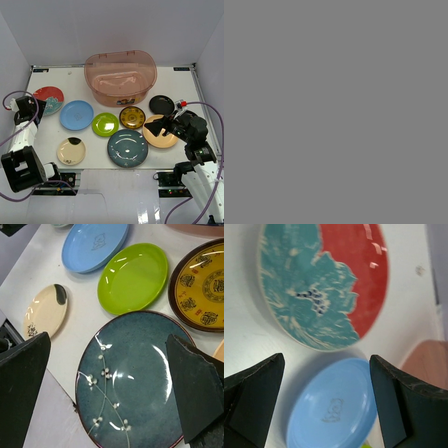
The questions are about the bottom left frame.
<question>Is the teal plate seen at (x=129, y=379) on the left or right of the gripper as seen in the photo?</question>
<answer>Right</answer>
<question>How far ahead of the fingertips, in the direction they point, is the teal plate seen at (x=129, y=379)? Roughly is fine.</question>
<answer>0.06 metres</answer>
